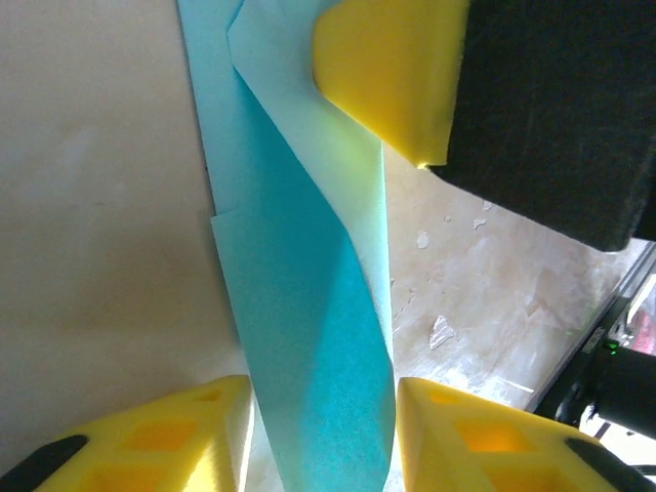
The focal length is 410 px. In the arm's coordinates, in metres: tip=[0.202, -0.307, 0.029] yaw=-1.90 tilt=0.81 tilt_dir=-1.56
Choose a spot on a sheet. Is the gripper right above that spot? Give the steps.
Sheet: at (308, 308)
Spot straight below the gripper: (322, 395)
Offset right in the picture ≈ 0.000 m
Offset up in the picture ≈ 0.020 m
Picture right, in the arm's axes = (cos(yaw), sin(yaw)) = (cos(-1.90), sin(-1.90)) = (-0.323, -0.946)
Picture up, in the arm's axes = (-sin(yaw), cos(yaw)) = (0.946, -0.323)
Move = offset right * picture right + offset up * picture up = 0.000 * (-0.323, -0.946) + 0.020 * (0.946, -0.323) = (0.019, -0.006) m
Target = tip + move = (0.202, -0.307) + (0.019, -0.006) = (0.221, -0.313) m
Distance to move = sqrt(0.019^2 + (-0.006)^2) = 0.01992 m
Lined up (within 0.02 m)? 0.01992 < 0.02, so yes
